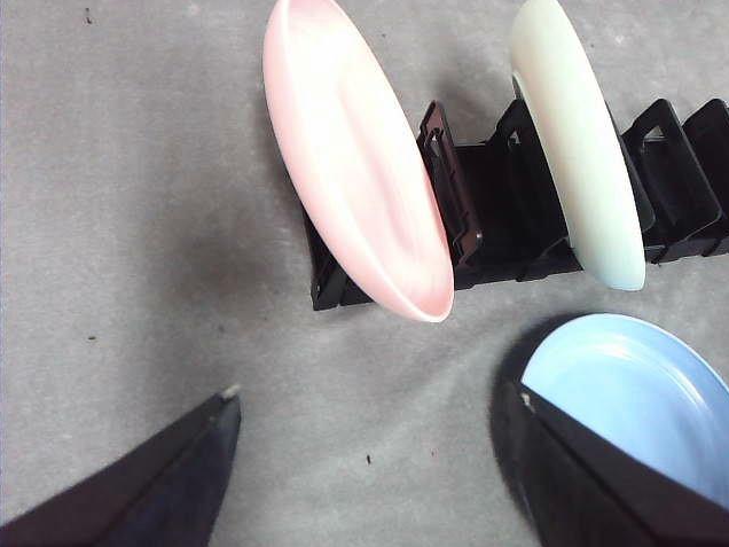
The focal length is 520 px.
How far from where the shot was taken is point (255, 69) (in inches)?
16.52

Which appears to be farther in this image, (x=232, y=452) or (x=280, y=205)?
(x=280, y=205)

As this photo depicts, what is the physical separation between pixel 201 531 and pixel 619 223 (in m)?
0.244

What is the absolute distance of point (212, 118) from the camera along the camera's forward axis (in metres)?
0.393

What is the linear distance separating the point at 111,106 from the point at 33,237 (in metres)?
0.111

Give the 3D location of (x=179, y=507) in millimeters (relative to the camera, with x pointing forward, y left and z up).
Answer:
(92, 32, -41)

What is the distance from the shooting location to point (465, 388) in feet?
1.180

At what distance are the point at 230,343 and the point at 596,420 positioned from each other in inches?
10.19

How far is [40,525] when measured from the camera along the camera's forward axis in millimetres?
72

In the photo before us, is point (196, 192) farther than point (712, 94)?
No

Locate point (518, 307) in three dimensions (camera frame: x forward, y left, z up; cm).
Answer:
(39.6, -11.8, -2.6)

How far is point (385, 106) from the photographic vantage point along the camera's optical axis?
1.188 feet

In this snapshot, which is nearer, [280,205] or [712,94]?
[280,205]

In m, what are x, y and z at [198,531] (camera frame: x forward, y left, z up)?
(0.101, 0.032, -0.050)

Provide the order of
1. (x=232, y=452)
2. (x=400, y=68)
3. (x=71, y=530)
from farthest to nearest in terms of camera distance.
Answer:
(x=400, y=68), (x=232, y=452), (x=71, y=530)

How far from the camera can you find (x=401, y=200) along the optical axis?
0.358m

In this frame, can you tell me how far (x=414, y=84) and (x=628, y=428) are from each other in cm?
32.4

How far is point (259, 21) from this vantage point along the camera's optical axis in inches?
17.31

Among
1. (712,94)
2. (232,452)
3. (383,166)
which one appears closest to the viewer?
(232,452)

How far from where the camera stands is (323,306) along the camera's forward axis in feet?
1.155

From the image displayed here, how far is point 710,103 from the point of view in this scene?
0.422 metres

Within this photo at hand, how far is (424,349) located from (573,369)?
0.359ft

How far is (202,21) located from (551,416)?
1.419ft
